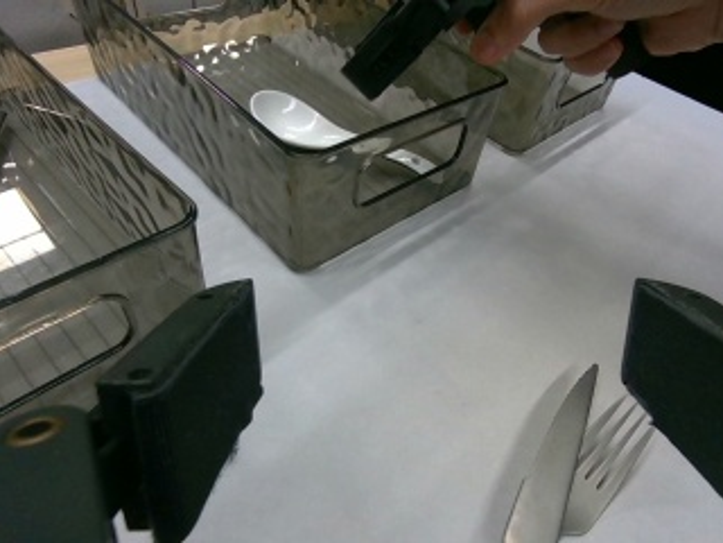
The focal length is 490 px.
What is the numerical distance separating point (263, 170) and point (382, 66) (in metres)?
0.080

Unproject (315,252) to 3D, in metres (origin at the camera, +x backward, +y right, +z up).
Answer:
(-0.260, -0.024, 0.010)

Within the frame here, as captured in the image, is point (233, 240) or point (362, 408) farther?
point (233, 240)

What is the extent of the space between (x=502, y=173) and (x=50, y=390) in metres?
0.295

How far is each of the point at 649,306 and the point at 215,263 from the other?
8.83 inches

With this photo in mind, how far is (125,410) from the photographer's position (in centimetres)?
6.5

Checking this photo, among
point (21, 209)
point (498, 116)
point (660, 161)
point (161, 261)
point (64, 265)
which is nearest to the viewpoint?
point (161, 261)

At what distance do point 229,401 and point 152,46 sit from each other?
0.834ft

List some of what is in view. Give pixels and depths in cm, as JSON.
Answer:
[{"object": "steel knife", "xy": [552, 464], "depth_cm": 19.5}]

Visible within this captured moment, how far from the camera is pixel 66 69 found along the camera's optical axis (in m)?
0.384

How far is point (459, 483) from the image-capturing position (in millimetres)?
199

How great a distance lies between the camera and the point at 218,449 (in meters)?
0.080

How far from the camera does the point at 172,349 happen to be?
7.2cm

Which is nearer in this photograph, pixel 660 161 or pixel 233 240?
pixel 233 240

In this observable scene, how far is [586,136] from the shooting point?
1.312 ft

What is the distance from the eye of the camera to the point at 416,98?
1.126 feet

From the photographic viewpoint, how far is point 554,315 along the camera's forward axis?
10.39 inches

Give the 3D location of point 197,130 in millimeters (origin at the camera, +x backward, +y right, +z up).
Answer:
(-279, -90, 78)
